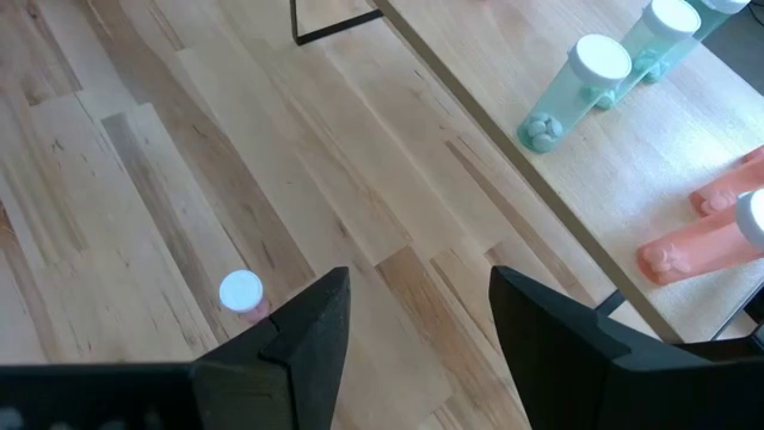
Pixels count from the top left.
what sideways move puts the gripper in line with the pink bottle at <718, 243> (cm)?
right by 12.8 centimeters

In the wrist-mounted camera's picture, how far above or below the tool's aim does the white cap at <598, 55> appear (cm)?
up by 6.2 centimeters

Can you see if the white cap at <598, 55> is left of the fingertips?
no

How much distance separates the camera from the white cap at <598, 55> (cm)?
approx. 16.6 centimeters

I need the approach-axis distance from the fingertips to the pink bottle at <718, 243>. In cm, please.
approx. 5.3 centimeters

